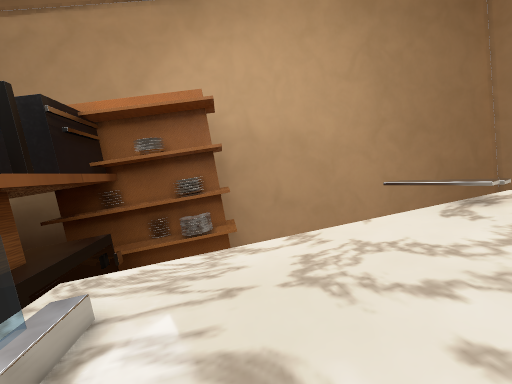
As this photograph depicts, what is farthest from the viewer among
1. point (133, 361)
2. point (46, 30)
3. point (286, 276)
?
point (46, 30)

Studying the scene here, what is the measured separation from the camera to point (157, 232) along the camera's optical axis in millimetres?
2494

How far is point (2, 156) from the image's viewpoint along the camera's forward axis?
1.67 meters

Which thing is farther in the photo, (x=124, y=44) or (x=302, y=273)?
(x=124, y=44)

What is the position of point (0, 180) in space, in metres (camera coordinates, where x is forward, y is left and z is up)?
(1.152, 1.232, 0.055)

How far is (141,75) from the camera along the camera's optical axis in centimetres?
295.2

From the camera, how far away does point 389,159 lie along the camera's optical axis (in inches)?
138.60

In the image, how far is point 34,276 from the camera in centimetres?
119.8

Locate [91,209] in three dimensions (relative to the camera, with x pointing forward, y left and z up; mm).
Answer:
(2431, 1673, -178)

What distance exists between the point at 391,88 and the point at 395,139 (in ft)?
2.39

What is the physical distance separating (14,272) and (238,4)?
350.5 cm

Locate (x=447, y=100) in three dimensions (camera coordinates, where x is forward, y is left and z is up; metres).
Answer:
(3.584, -2.871, 1.372)

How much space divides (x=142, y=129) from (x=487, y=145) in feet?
16.27

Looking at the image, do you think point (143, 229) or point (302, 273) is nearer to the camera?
point (302, 273)

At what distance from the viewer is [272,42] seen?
3.15m

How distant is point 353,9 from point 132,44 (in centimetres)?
294.7

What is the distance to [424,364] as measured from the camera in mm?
146

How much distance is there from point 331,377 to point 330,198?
344.1cm

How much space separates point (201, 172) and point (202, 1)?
2.22 meters

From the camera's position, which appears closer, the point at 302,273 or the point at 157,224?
the point at 302,273

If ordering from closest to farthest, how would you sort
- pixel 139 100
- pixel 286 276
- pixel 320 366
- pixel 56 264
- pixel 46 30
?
pixel 320 366 < pixel 286 276 < pixel 56 264 < pixel 139 100 < pixel 46 30

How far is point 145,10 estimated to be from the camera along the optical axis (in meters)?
2.90

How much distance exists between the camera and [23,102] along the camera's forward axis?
1.66m
